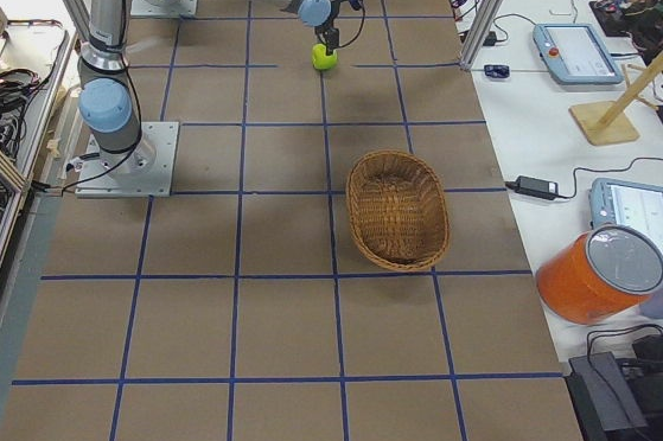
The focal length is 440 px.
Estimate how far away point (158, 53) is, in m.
1.455
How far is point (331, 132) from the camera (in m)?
1.287
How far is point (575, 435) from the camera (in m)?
0.887
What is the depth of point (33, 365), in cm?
96.2
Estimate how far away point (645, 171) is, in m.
1.301
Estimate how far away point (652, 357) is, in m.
0.943
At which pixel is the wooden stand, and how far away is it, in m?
(607, 121), 1.362 m
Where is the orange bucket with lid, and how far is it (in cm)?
(601, 273), 91.7 cm
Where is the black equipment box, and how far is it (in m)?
(618, 401), 0.902 m
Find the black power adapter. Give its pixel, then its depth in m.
(522, 184), 1.261 m
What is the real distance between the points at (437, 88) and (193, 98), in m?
0.758
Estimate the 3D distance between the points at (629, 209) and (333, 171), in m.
0.814
